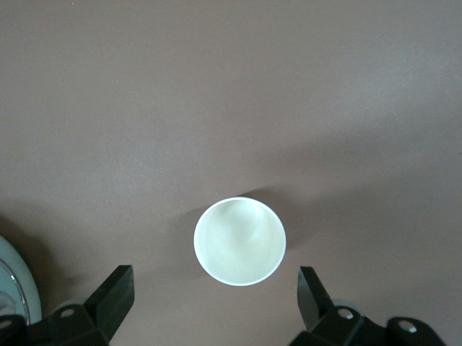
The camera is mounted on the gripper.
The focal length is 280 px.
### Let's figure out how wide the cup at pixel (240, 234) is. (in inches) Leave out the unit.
3.3

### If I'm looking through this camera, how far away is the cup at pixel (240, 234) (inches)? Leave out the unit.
12.3

